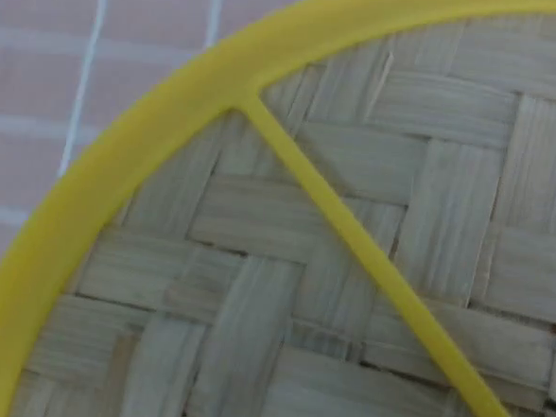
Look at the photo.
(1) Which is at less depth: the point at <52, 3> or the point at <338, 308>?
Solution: Closer: the point at <338, 308>
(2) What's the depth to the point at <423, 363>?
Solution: 0.145 metres or so.
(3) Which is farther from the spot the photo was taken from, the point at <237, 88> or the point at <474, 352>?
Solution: The point at <237, 88> is the more distant one.
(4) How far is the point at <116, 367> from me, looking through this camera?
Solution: Estimated at 0.153 metres.
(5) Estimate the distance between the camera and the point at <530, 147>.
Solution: Its depth is about 0.160 metres.
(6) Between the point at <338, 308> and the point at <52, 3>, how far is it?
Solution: About 0.306 metres.
